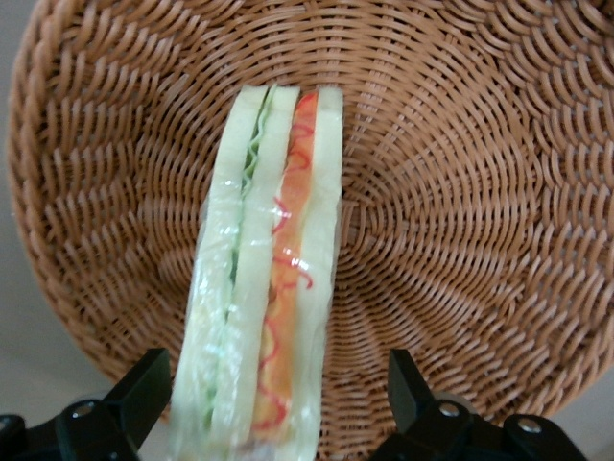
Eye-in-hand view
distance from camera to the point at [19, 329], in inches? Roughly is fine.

10 in.

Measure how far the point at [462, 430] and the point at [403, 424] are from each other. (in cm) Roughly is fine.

3 cm.

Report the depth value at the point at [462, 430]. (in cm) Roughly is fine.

10 cm.

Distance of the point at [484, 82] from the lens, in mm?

177 mm.

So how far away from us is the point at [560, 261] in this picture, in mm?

188 mm.

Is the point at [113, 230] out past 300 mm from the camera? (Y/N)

N.

